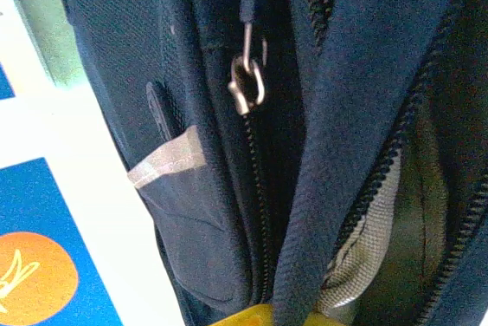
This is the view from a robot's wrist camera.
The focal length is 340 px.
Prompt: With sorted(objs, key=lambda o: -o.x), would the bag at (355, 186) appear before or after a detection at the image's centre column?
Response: before

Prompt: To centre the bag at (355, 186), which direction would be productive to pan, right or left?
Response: right

